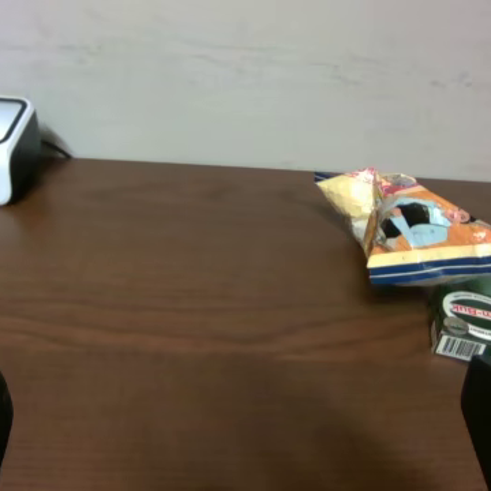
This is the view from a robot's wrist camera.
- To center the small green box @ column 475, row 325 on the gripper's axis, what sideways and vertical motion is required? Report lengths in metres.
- right 0.188 m, down 0.125 m
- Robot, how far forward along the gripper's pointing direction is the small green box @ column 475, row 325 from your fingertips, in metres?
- 0.210 m
